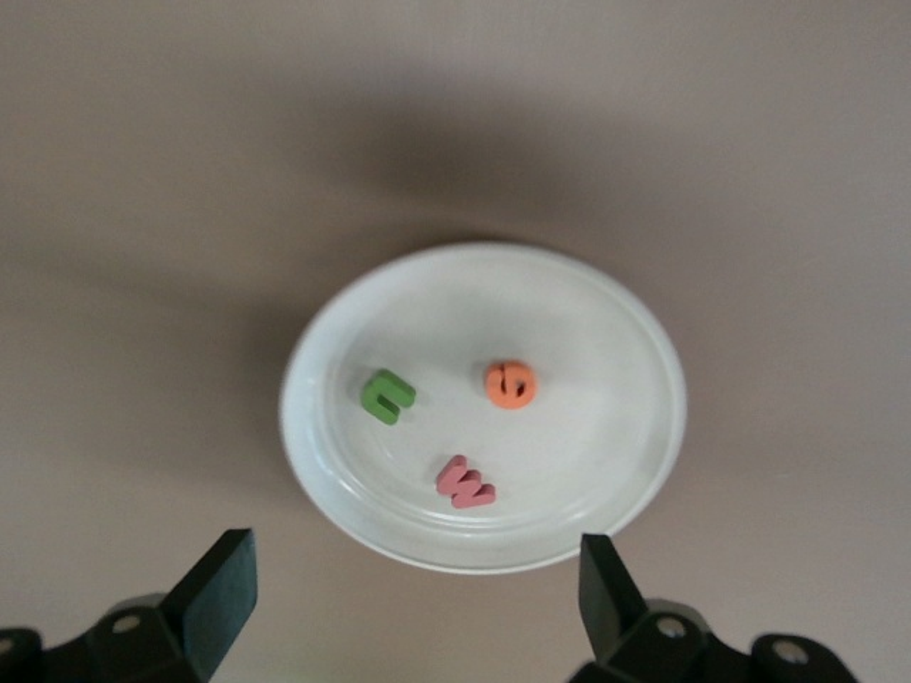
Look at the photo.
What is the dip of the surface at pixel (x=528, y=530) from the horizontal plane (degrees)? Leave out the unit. 27
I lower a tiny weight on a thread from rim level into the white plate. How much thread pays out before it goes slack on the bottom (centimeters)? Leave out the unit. 2.1
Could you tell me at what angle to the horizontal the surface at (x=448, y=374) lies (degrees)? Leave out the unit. 1
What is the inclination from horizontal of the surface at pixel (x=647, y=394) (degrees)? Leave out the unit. 32
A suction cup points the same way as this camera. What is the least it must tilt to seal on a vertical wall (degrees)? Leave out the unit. 64
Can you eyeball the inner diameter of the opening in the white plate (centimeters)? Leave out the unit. 19.0
